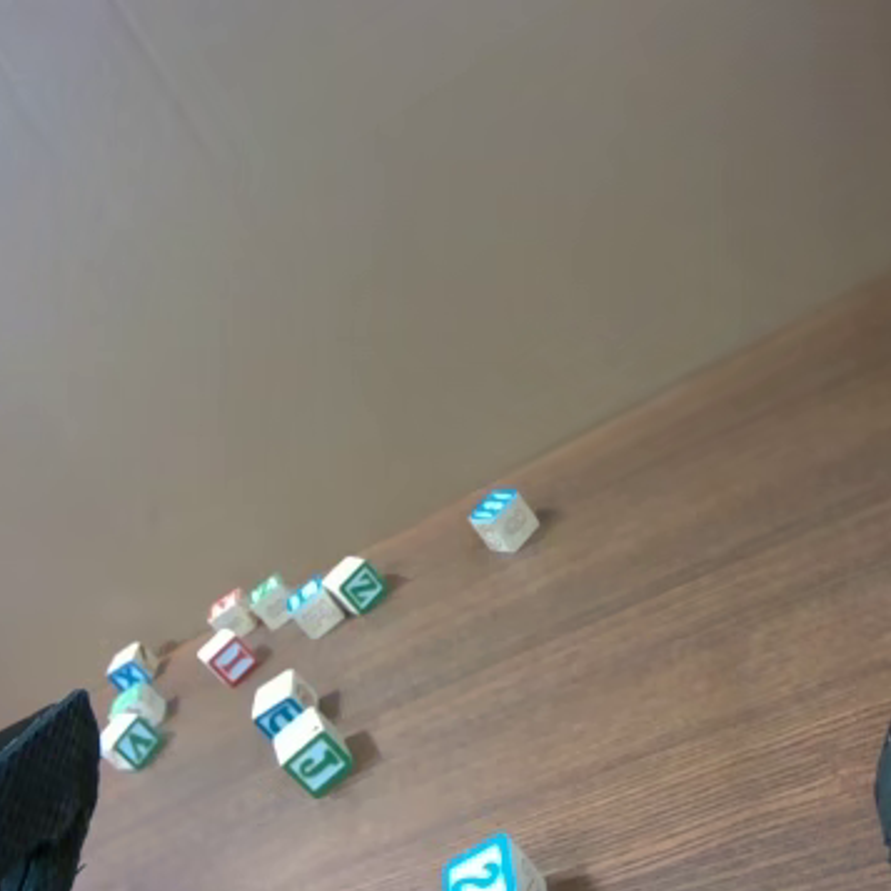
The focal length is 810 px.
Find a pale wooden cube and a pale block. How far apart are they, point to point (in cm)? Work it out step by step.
Pale wooden cube: pixel (283, 697), depth ≈ 49.4 cm
Pale block: pixel (315, 612), depth ≈ 60.0 cm
Offset in the image plane ≈ 3.0 cm
Depth offset = 60.0 - 49.4 = 10.6 cm
Total distance = sqrt(offset in the image plane^2 + depth offset^2) = sqrt(3.0^2 + 10.6^2) = 11.0 cm
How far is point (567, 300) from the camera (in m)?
0.596
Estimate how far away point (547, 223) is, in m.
0.572
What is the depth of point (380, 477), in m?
0.672
